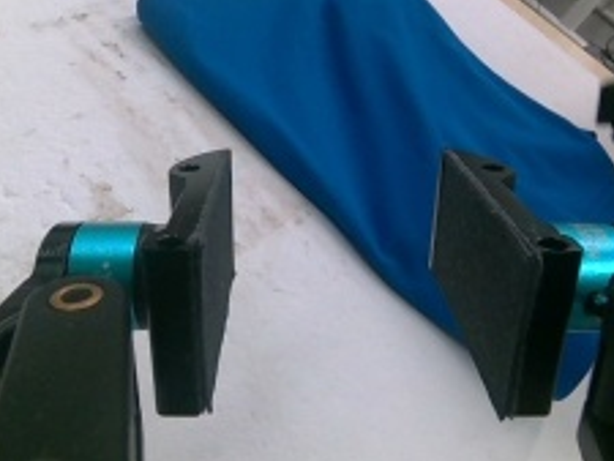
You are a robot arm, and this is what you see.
Question: Work out how far the cloth seen at (388,96) is from the camera's viewpoint. Reply in plain English.
Answer: 11.0 inches from the camera.

Question: I'm trying to figure out how much farther back pixel (478,113) is than pixel (233,107). Any idea? Reply in plain English.
Answer: Pixel (478,113) sits 3.3 inches further back.

Question: How do pixel (124,124) and pixel (118,282) compare, which is closer to the camera? Reply in plain English.
Answer: That's pixel (118,282).

Question: distance from pixel (124,124) to pixel (252,25)? Reply in plain English.
Answer: Just about 3.5 inches.

Question: Compute the depth of pixel (279,369) in camera coordinates. Reply in plain English.
Answer: That's 7.0 inches.

Question: What is the depth value of pixel (252,25)? Reply in plain English.
Answer: Estimated at 10.5 inches.

Question: How far does pixel (181,328) lie from the point of view of this shot? Reply in plain English.
Answer: Pixel (181,328) sits about 3.3 inches away.

